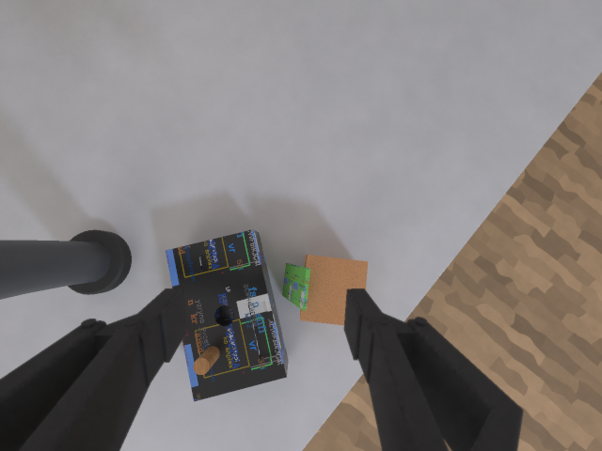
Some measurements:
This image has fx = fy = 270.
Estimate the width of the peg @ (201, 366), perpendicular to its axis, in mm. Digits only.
17

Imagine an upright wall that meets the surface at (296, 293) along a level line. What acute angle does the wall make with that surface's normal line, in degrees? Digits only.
74

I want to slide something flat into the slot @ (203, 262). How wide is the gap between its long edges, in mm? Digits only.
9

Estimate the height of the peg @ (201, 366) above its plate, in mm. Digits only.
39

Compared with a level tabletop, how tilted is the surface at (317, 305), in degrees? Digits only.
0

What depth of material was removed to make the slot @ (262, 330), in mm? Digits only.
5

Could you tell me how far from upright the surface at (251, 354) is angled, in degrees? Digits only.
90

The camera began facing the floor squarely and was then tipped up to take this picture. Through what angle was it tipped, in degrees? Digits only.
7

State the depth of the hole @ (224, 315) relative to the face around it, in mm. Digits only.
23

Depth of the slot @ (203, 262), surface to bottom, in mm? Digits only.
4

